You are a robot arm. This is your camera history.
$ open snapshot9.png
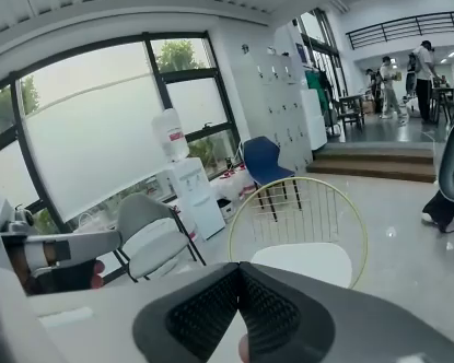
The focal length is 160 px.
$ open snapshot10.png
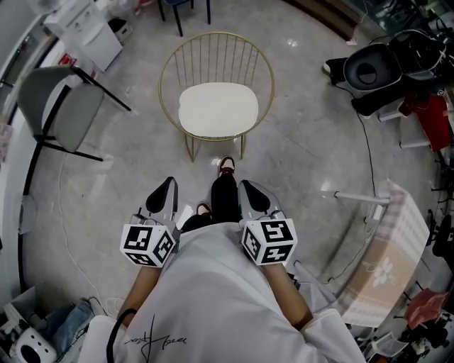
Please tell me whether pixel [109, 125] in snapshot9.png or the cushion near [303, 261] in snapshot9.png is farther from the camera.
I think pixel [109, 125] in snapshot9.png.
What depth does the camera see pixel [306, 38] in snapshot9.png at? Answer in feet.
About 10.5 feet from the camera.
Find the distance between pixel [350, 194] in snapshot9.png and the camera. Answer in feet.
I'd estimate 5.0 feet.
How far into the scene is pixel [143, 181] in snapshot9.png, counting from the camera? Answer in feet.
6.4 feet from the camera.
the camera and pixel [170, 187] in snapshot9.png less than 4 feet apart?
no
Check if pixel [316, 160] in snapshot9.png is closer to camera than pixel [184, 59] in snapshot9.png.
no
